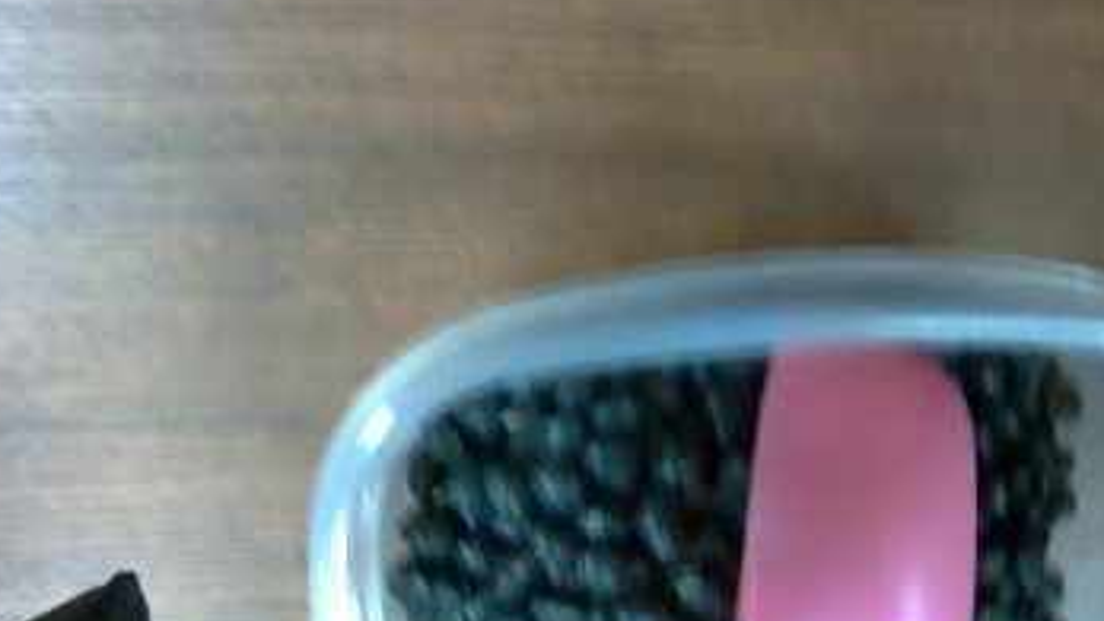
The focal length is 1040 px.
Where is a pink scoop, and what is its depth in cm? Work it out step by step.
Pixel: (863, 511)
Endpoints: (744, 546), (973, 554)
Span in pixels = √((973 − 744)² + (554 − 546)²) = 229 px
Actual span ≈ 4.0 cm
Distance from the camera = focal length × actual span ÷ span in pixels = 1040 × 4.0 ÷ 229 = 18.2 cm
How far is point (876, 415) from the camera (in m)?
0.17
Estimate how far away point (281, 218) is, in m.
0.22
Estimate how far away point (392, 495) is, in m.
0.17
